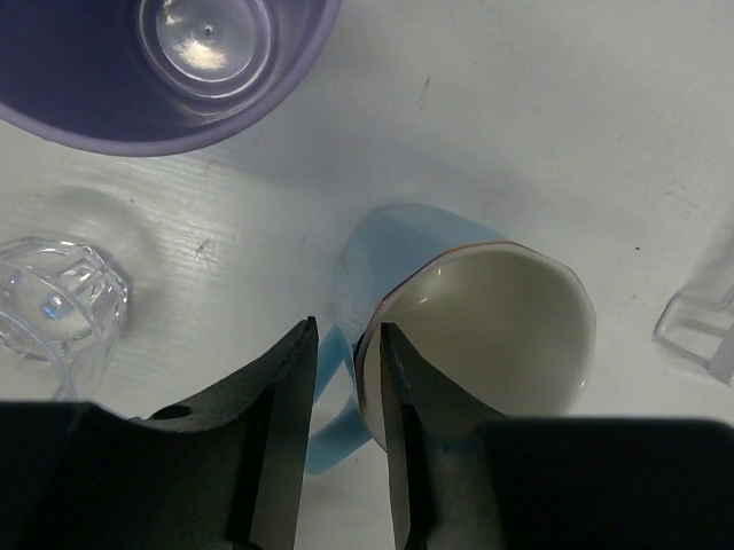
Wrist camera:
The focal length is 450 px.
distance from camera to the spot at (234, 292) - 9 in
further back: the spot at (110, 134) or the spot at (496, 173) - The spot at (496, 173)
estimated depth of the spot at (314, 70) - 8 in
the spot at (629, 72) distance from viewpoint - 9 in
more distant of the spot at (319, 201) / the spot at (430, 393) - The spot at (319, 201)
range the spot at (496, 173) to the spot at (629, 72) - 3 in
